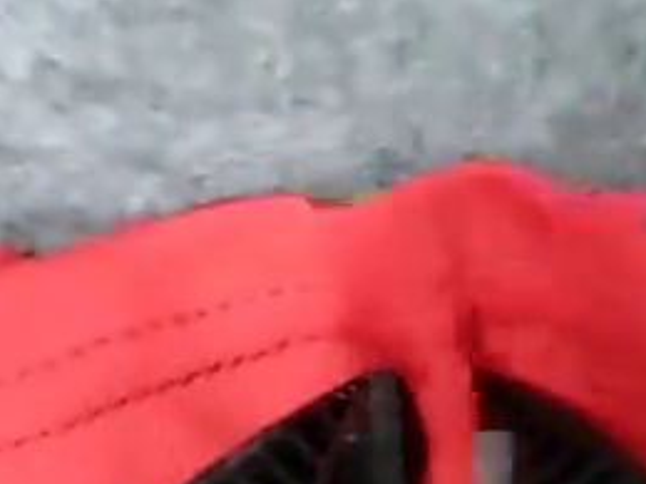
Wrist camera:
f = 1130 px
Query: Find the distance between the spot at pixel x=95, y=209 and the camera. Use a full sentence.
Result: In camera coordinates, the spot at pixel x=95, y=209 has a depth of 4.9 inches.
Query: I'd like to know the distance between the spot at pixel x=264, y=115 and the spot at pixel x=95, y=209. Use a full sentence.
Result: Between the spot at pixel x=264, y=115 and the spot at pixel x=95, y=209, the distance is 0.8 inches.
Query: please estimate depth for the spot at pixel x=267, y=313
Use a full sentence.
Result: The spot at pixel x=267, y=313 appears at a camera distance of 4.8 inches.
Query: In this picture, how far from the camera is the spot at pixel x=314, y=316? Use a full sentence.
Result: Seen from the camera, the spot at pixel x=314, y=316 lies at a depth of 4.8 inches.
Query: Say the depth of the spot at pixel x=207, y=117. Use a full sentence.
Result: From the lens, the spot at pixel x=207, y=117 is about 4.7 inches away.
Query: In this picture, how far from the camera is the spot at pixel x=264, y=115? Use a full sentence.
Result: From where the picture was taken, the spot at pixel x=264, y=115 is about 4.7 inches away.
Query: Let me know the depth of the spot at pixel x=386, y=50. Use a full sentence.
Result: The distance between the lens and the spot at pixel x=386, y=50 is 4.6 inches.
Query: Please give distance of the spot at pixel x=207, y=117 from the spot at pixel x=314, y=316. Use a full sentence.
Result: In the real scene, the spot at pixel x=207, y=117 and the spot at pixel x=314, y=316 are separated by 0.9 inches, point to point.
